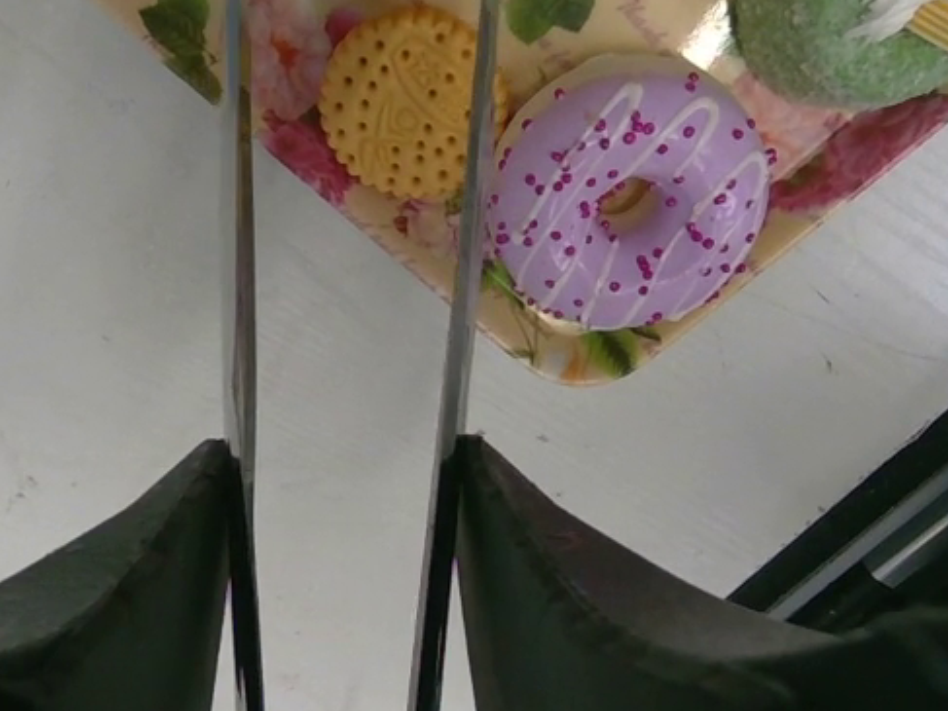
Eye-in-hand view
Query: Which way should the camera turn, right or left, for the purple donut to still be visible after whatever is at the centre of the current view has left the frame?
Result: right
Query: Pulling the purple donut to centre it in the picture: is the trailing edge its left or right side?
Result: right
